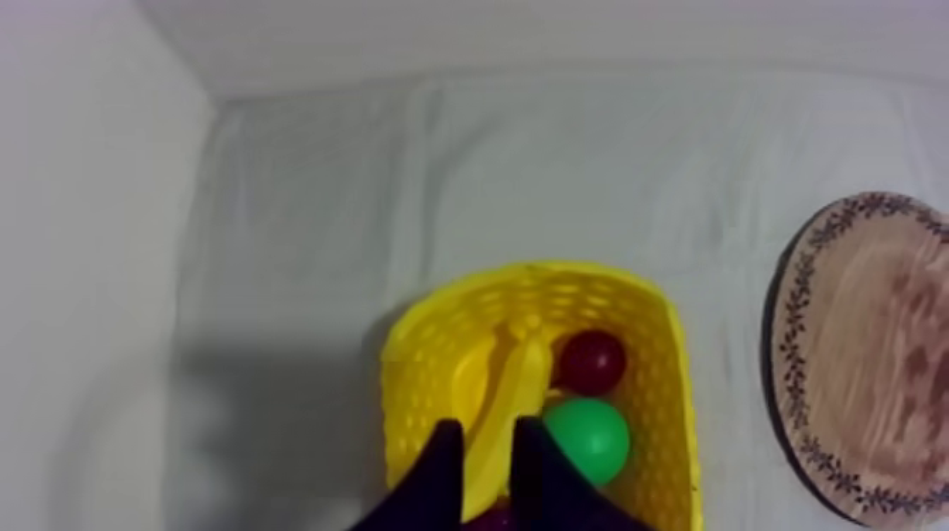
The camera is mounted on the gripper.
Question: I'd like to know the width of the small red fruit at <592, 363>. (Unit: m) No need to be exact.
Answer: 0.05 m

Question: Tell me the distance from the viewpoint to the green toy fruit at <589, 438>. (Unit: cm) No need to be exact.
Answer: 34 cm

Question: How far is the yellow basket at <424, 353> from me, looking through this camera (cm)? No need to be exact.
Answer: 37 cm

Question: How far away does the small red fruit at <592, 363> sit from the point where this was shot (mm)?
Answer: 376 mm

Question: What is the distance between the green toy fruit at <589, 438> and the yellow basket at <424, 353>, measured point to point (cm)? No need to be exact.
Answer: 12 cm

